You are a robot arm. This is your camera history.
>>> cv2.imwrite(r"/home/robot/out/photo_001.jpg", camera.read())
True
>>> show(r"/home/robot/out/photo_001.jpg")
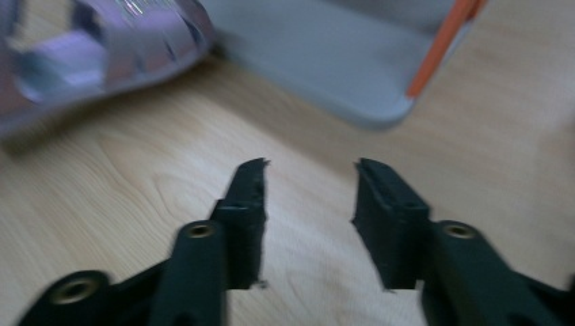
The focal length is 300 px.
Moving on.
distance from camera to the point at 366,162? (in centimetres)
9.9 cm.
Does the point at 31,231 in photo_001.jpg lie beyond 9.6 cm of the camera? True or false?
True.
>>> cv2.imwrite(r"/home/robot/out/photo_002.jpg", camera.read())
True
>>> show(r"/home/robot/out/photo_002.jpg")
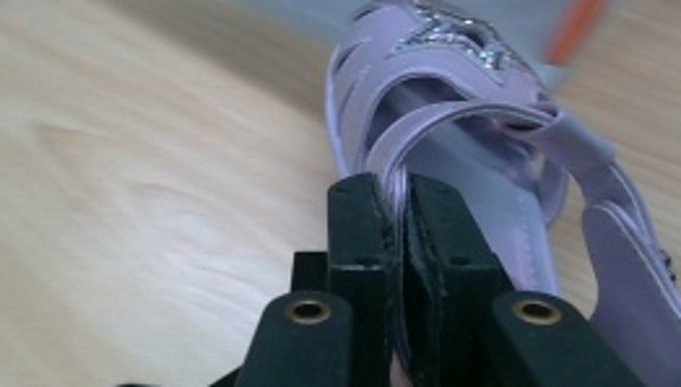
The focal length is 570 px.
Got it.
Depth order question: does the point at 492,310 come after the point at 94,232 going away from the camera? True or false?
False.
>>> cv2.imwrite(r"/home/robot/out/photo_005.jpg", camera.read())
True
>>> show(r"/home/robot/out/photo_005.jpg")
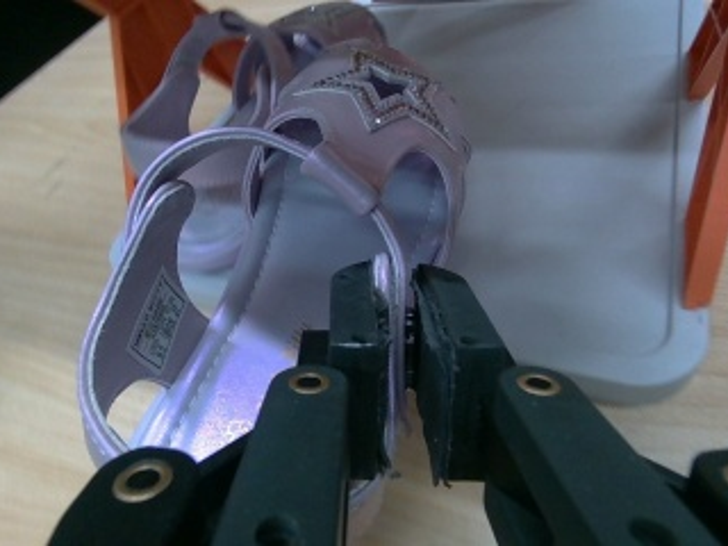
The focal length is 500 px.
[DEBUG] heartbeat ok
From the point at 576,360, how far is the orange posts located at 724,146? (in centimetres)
7.1 cm.
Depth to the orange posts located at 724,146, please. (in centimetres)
13.5 cm.
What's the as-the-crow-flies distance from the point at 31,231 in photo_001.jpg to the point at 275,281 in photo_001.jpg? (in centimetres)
13.8 cm.
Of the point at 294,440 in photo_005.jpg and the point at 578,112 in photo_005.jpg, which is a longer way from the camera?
The point at 578,112 in photo_005.jpg.
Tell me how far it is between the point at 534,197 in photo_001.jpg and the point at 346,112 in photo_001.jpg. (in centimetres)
11.5 cm.
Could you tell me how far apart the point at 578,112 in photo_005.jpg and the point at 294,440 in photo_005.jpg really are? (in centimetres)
21.1 cm.
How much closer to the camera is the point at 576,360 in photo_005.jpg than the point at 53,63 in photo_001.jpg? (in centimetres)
3.0 cm.
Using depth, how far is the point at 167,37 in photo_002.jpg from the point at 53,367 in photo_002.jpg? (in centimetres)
15.4 cm.
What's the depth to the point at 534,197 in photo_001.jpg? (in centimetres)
16.0 cm.
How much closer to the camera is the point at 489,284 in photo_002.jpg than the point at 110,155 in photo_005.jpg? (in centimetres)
23.5 cm.
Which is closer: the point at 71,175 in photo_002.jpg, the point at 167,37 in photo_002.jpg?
The point at 71,175 in photo_002.jpg.
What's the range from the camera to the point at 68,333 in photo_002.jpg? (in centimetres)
17.2 cm.
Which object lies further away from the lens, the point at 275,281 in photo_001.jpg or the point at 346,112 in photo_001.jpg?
The point at 346,112 in photo_001.jpg.
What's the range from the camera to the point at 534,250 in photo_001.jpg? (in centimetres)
14.4 cm.
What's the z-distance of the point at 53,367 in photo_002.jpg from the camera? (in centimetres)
16.6 cm.
